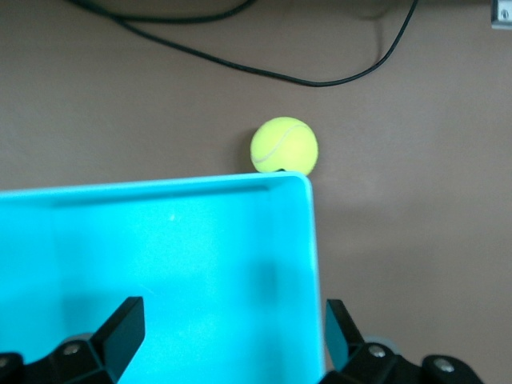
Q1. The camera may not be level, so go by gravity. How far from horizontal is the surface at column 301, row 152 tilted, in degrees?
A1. 10

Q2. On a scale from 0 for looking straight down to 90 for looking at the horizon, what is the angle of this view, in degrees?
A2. 11

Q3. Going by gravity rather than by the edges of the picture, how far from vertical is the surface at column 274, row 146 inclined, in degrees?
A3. 67

